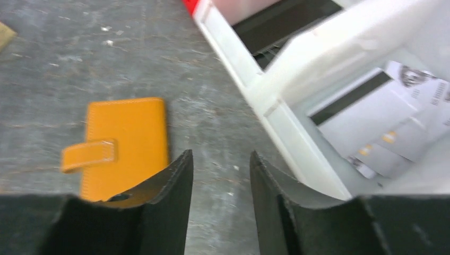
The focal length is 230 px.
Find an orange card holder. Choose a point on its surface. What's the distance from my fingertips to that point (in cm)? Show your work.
Where the fingertips would meet: at (221, 154), depth: about 15.0 cm
Orange card holder: at (121, 156), depth: about 20.2 cm
Forward = object depth - fingertip depth = 20.2 - 15.0 = 5.2 cm
Right of the fingertips: about -8.9 cm
Down from the fingertips: about 0.9 cm
Distance = sqrt(forward^2 + right^2 + down^2) = sqrt(5.2^2 + (-8.9)^2 + 0.9^2) = 10.3 cm
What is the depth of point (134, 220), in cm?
5.0
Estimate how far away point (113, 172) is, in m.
0.197
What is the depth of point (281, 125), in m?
0.179
